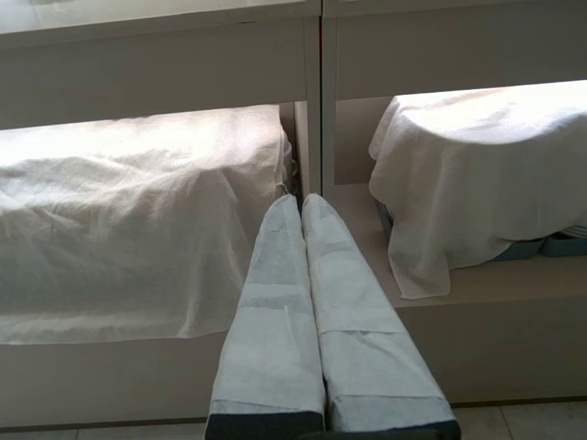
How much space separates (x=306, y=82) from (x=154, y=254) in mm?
411

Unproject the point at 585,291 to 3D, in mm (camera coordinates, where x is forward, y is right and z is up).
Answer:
(805, 491, -122)

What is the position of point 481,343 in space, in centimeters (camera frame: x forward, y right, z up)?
(88.2, 35.3, -23.4)

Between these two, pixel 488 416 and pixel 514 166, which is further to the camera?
pixel 488 416

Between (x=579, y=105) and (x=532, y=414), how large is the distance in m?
0.697

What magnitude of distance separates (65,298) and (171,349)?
21.1cm

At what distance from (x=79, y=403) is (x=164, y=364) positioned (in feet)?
0.872

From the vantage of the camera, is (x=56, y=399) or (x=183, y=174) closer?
(x=183, y=174)

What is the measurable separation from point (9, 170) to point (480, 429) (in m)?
1.100

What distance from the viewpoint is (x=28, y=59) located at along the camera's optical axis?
0.459m

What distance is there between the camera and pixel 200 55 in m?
0.472

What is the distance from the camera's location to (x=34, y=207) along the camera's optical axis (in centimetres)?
74.5

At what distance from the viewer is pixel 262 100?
0.517 metres

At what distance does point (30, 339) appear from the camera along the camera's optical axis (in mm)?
769

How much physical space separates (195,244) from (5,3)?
41.5cm

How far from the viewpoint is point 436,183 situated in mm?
756

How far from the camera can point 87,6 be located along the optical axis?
1.580 ft

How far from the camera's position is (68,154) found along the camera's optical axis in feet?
2.582

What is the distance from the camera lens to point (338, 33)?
47.3cm

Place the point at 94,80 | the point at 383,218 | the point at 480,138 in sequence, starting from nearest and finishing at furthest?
the point at 94,80 < the point at 480,138 < the point at 383,218

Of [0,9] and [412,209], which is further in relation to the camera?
[412,209]

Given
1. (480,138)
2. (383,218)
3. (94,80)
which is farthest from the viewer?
(383,218)

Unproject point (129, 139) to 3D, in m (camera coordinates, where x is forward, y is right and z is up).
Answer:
(0.815, -0.295, 0.144)
